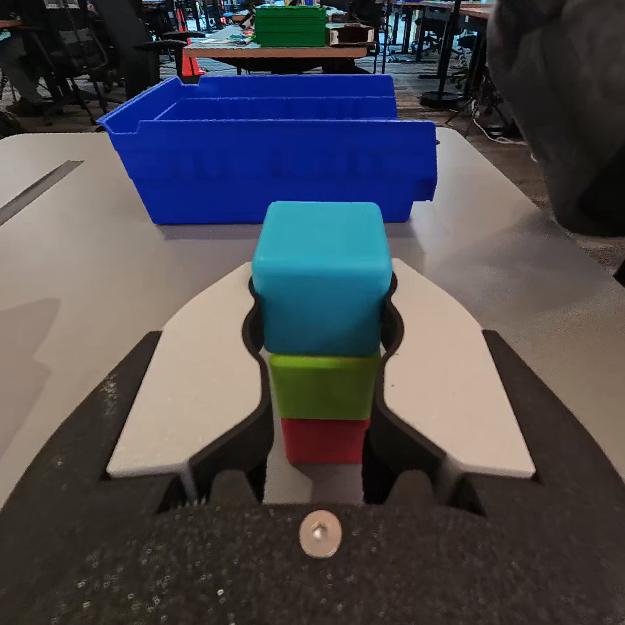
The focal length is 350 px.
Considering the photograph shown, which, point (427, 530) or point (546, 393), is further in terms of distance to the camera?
point (546, 393)

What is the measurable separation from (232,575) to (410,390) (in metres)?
0.045

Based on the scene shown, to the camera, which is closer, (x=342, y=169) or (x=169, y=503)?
(x=169, y=503)

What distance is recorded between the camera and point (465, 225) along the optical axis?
1.153ft

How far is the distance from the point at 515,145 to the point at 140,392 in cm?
314.8

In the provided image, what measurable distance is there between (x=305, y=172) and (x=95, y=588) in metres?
0.313

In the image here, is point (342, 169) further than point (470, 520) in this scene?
Yes

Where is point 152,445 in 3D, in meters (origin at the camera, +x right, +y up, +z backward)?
(-0.029, -0.024, -0.068)

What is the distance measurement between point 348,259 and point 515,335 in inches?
7.82

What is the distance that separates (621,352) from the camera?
22.9 centimetres

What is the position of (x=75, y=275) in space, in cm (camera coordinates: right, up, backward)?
(-20.2, 3.4, -30.8)

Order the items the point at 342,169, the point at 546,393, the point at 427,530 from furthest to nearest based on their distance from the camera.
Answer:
the point at 342,169 > the point at 546,393 > the point at 427,530

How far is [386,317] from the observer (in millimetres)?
102

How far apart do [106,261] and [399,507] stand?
0.341 m

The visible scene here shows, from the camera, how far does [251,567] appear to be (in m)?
0.048

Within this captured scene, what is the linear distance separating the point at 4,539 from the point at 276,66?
5.947ft

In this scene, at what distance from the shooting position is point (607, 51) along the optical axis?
220mm

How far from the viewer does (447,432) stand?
6.7cm

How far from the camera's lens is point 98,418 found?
7.3cm

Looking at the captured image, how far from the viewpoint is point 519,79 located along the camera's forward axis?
0.254 m

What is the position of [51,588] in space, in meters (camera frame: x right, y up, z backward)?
(-0.035, -0.037, -0.051)

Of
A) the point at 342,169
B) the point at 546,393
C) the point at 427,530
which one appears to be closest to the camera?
the point at 427,530

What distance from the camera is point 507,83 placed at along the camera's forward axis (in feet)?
0.867
